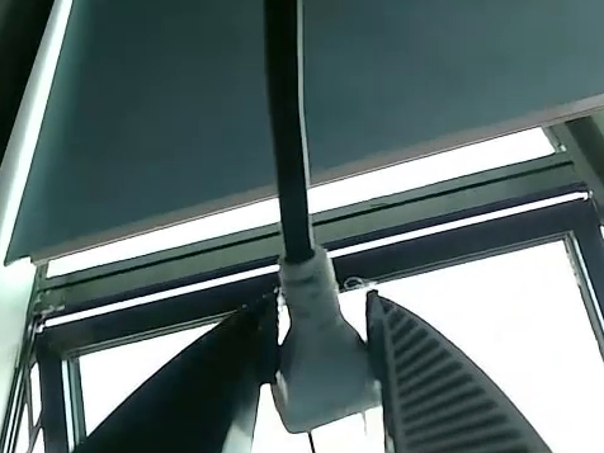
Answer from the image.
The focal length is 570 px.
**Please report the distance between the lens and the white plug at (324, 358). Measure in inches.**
5.0in

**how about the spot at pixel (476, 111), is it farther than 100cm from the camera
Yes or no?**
no

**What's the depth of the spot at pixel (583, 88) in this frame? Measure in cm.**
73.6cm

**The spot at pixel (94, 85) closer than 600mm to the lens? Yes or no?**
no

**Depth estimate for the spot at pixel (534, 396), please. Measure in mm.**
807mm

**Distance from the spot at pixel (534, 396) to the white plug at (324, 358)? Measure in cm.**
78.4cm

